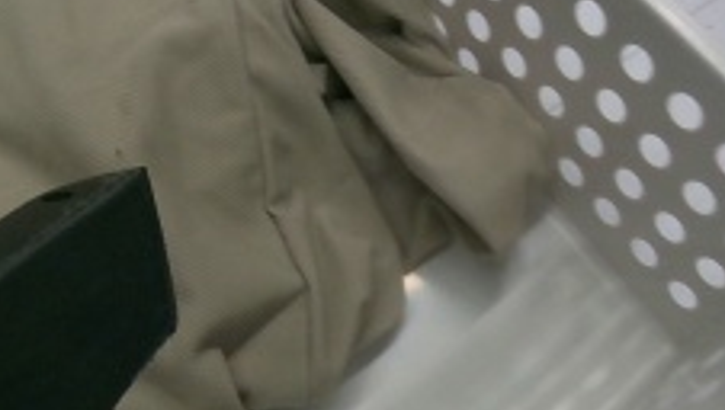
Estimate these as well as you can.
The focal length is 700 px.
- distance camera to the basket near <678, 174>: 0.152m.
- closest to lens, point <659, 8> or point <588, 177>: Point <659, 8>.
- farther object (point <136, 193> | point <351, 309>): Point <351, 309>.
- camera depth of point <466, 110>: 0.185m.
